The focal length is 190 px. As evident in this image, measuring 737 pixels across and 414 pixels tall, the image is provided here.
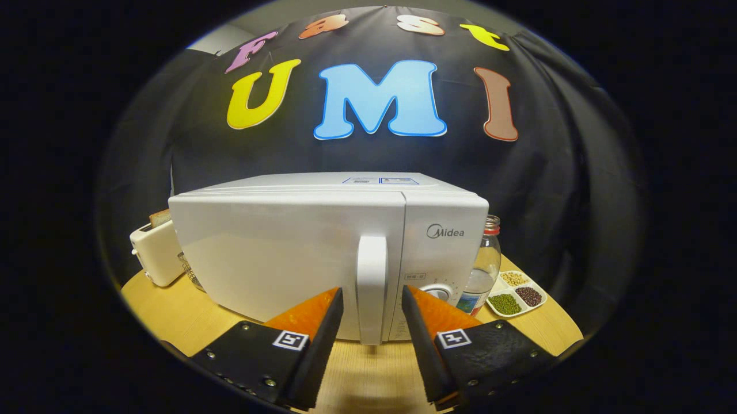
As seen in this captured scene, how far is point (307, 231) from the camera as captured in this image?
0.447 feet

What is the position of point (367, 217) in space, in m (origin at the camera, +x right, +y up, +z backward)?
(-0.004, -0.002, -0.134)

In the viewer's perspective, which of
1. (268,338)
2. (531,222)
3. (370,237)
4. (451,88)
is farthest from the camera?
(531,222)

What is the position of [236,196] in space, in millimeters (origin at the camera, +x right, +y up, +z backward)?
(-121, 18, -134)

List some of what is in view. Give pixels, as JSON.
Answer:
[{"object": "wooden table", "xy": [173, 316]}, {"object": "clear jar", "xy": [483, 264]}, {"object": "cream toaster", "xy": [155, 253]}]

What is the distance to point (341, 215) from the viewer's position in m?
0.13

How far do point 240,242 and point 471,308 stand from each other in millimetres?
282

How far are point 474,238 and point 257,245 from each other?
0.618 ft

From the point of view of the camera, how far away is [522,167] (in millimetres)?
415

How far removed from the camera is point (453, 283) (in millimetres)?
159

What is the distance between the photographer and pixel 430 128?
1.378 ft

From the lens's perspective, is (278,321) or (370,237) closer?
(278,321)

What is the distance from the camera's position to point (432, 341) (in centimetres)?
6.9

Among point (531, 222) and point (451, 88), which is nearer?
point (451, 88)

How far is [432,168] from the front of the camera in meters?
0.46

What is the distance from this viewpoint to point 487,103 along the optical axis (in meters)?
0.37

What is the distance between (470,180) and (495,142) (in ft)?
0.51
